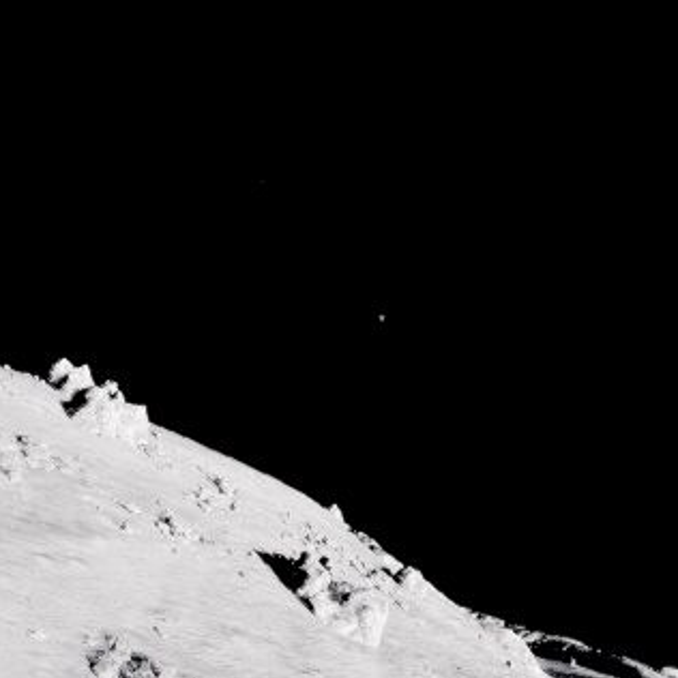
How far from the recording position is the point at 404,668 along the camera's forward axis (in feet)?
119

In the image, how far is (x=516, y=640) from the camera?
249 ft

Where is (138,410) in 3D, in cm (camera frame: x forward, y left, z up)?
(5089, 1551, -581)

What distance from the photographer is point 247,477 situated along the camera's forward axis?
63.7 metres

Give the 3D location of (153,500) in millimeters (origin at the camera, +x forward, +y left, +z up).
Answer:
(39372, 11244, -9996)

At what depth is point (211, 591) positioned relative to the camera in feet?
101

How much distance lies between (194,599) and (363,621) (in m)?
11.9

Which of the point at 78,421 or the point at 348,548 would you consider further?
the point at 348,548

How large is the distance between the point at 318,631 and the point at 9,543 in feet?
54.9

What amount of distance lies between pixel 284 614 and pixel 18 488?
14605mm

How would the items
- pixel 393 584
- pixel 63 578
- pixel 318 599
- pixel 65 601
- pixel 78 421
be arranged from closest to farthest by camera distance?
pixel 65 601
pixel 63 578
pixel 318 599
pixel 78 421
pixel 393 584

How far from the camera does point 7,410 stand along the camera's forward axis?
40.2 meters

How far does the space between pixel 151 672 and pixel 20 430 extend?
23.3 meters

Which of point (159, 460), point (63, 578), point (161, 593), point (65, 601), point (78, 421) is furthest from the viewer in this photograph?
point (159, 460)

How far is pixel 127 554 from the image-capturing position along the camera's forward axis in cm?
2931

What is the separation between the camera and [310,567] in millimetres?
39094

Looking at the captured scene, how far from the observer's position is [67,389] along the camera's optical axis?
168 ft

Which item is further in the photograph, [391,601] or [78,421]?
[391,601]

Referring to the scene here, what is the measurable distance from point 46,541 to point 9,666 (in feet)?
32.9

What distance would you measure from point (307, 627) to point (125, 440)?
2170 centimetres

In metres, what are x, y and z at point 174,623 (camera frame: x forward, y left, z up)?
(24.98, 6.41, -11.27)

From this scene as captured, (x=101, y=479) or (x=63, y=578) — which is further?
(x=101, y=479)

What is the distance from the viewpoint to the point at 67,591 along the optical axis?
22691 mm
